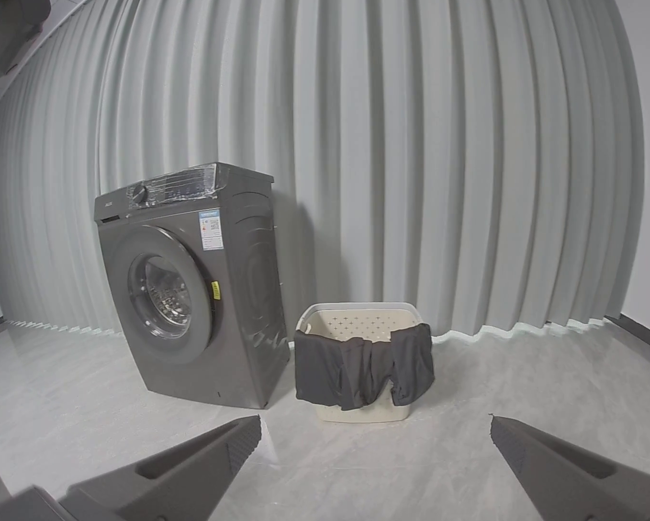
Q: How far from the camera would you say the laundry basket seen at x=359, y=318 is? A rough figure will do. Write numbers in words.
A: Thirty-five inches
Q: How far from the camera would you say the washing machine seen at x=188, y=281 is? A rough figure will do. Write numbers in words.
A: Twenty-eight inches
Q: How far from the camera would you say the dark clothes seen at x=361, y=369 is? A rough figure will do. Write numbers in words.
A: Twenty-four inches
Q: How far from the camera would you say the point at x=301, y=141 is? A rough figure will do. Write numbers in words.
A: Forty-six inches
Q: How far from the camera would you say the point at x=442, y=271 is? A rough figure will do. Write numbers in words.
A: Forty-four inches
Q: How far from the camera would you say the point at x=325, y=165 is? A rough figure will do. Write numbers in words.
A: Forty-five inches
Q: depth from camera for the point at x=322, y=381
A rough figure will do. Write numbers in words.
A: Twenty-six inches
